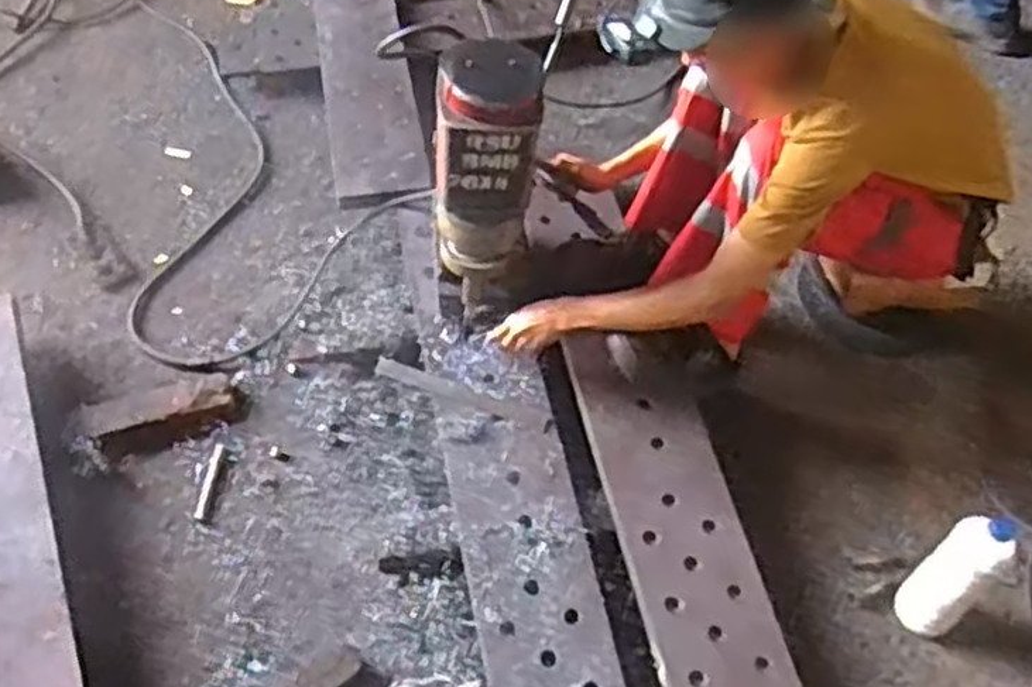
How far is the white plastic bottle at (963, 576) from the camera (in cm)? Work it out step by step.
Edges: (1009, 520), (907, 630)
Real span ≈ 22.5 cm
Span in pixels = √((1009 - 907)² + (630 - 520)²) = 150 px
Focal length ≈ 980 px
Depth = focal length × real span / span in pixels = 980 × 22.5 / 150 = 147.0 cm
